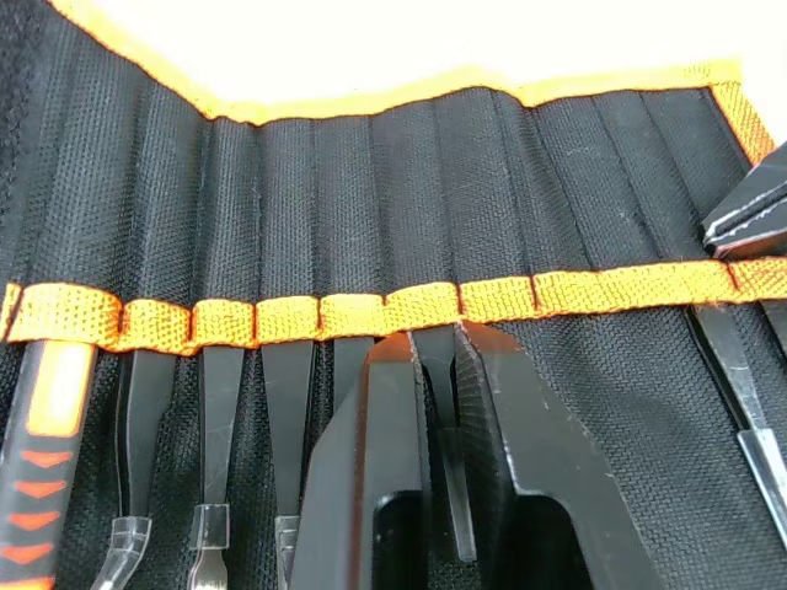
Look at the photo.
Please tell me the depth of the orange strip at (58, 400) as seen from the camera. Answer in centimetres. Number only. 8.4
